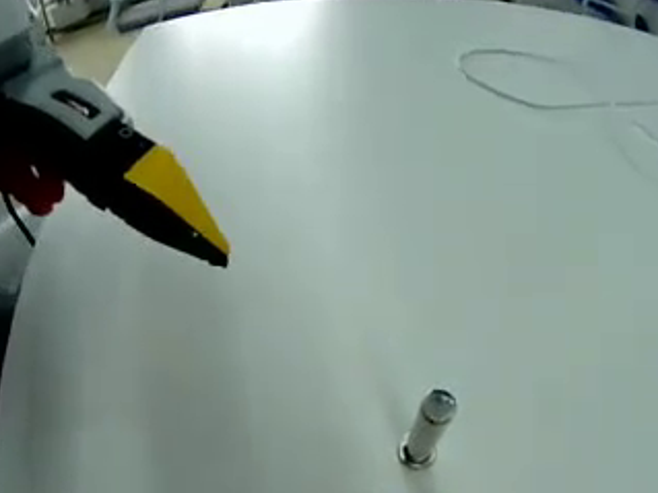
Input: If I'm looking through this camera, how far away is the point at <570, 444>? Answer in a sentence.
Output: From the viewpoint of this photo, the point at <570, 444> is 169mm away.
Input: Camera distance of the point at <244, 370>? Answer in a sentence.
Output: In camera coordinates, the point at <244, 370> has a depth of 206mm.
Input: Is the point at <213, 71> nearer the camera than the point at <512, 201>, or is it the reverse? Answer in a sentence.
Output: Measured from the camera, the closer of the point at <213, 71> and the point at <512, 201> is the point at <512, 201>.
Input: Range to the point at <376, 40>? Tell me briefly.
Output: The depth of the point at <376, 40> is 488mm.
